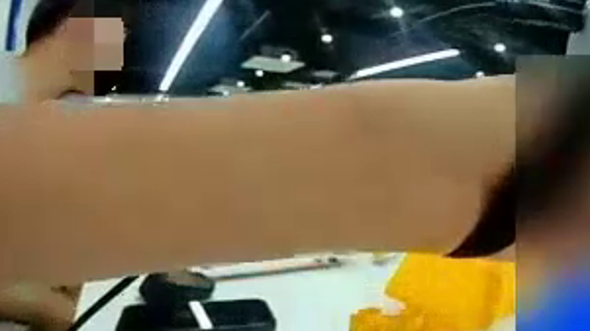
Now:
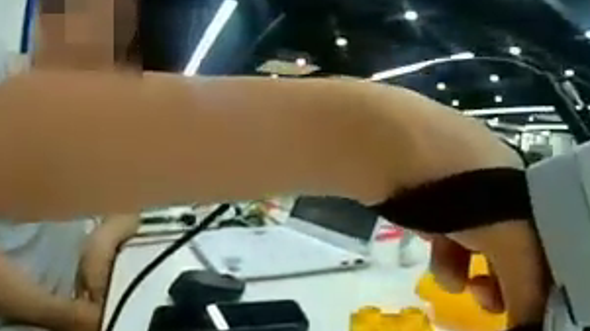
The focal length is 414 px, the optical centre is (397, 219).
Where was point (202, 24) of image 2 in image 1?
[187, 20]
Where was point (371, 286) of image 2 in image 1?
[344, 285]
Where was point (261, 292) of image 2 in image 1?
[230, 291]
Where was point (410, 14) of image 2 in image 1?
[396, 11]
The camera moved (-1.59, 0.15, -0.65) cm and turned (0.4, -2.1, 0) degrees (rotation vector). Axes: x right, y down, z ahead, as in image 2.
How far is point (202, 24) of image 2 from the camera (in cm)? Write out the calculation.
Match in image 1: (187, 20)
Lens distortion: too large to triangulate
Depth by eye: about 404.1 cm
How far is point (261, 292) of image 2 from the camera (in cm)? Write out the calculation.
Match in image 1: (230, 291)
Lens distortion: too large to triangulate
Depth by eye: about 51.9 cm
